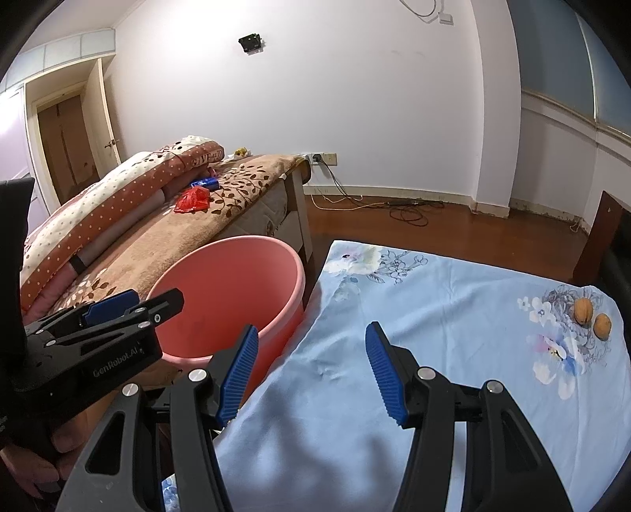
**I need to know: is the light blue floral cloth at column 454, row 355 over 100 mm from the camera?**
yes

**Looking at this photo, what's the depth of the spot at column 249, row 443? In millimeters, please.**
163

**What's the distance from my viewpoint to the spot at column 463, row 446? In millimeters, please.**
135

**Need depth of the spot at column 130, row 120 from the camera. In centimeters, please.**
173.6

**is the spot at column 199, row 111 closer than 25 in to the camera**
no

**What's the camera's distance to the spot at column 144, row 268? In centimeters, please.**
38.4

